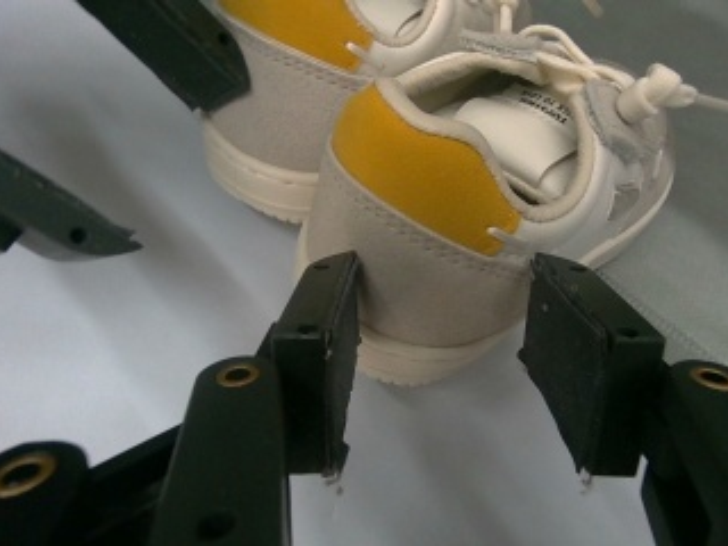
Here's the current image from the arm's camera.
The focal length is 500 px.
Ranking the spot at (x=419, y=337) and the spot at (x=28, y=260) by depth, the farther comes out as the spot at (x=28, y=260).
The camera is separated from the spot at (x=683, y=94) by 94 mm.
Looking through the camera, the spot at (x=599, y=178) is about 94 mm away.
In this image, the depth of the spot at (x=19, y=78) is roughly 210 mm.
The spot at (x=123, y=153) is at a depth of 192 mm.
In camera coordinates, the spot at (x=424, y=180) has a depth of 86 mm.
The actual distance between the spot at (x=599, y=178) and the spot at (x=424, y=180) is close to 37 mm.
